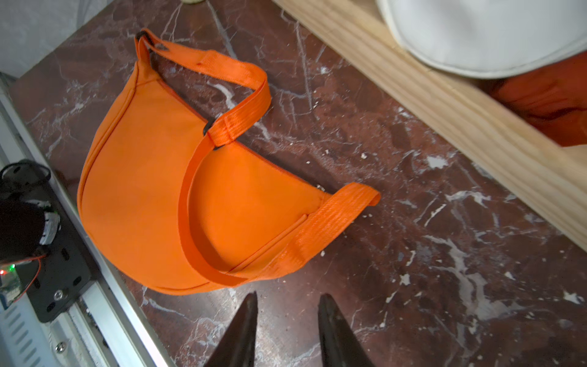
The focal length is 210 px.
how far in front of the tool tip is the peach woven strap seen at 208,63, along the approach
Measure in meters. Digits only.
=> 0.264
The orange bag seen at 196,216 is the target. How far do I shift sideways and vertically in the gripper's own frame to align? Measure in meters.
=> 0.091 to the left, 0.030 down
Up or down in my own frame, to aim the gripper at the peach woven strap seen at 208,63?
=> up
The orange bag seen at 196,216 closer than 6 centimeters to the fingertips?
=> no
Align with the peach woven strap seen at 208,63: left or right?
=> left
